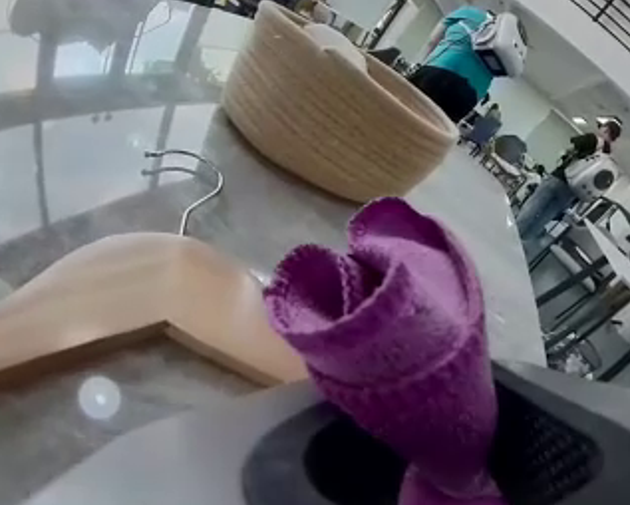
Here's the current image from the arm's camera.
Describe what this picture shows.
A bunched purple cloth is held up close to the camera over a shiny grey table with a wooden hanger and a woven basket, while people stand in the room behind.
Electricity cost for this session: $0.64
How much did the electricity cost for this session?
$0.64
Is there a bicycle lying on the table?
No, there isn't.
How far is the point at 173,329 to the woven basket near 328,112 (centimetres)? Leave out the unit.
15.0
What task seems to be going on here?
A gripper seems to be picking up or moving a piece of fabric.
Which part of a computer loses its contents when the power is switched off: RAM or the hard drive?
RAM
